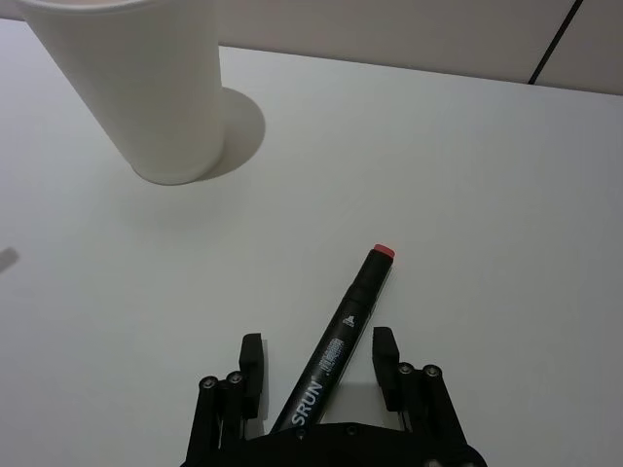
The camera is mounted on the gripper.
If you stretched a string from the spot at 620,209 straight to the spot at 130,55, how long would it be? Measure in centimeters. 28.1
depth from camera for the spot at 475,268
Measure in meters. 0.214
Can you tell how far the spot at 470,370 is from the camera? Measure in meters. 0.186
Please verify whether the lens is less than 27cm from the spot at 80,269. yes
